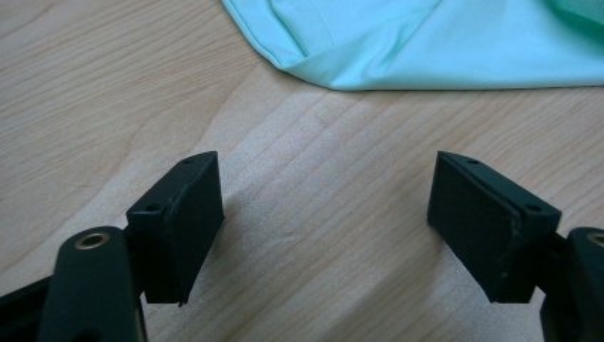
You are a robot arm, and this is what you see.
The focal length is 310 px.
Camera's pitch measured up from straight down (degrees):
27 degrees
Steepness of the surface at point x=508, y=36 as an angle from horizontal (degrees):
16 degrees
